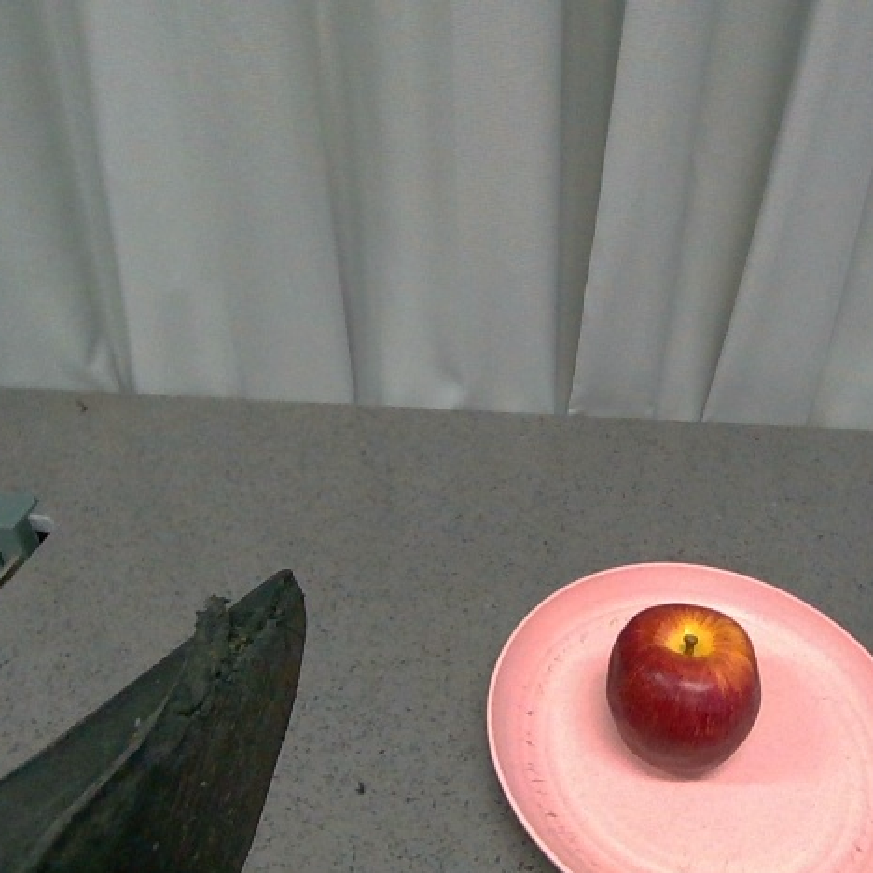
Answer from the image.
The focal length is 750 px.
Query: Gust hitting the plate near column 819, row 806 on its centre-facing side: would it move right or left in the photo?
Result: right
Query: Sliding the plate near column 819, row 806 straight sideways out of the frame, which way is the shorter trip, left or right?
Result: right
